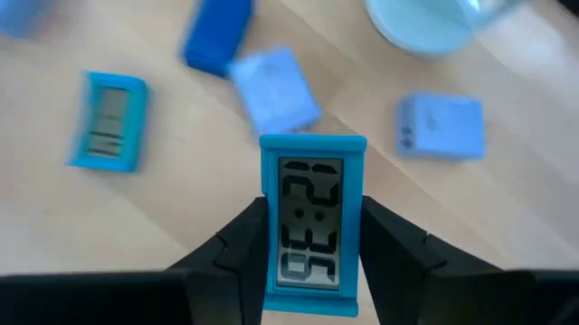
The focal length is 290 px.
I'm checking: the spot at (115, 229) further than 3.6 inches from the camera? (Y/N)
Y
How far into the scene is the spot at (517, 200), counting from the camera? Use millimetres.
The spot at (517, 200) sits about 240 millimetres away.
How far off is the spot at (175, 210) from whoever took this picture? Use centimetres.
That's 19.7 centimetres.
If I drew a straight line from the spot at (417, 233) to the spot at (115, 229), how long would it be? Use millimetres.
Straight line: 187 millimetres.
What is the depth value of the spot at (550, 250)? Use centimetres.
23.7 centimetres from the camera.
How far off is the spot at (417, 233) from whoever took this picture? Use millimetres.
The spot at (417, 233) sits about 75 millimetres away.
